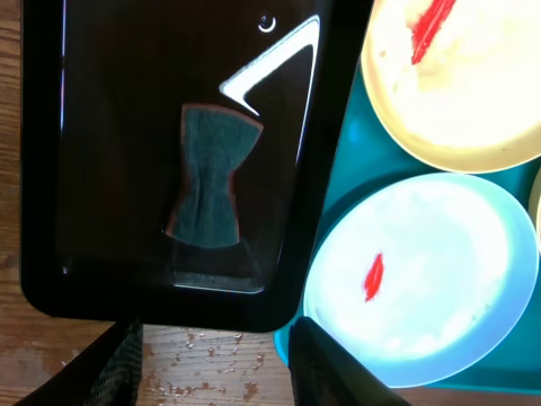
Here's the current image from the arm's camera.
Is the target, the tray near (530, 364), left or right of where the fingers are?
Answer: right
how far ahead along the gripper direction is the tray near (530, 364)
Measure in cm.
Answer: 16.9
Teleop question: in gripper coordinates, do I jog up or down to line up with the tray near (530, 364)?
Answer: down
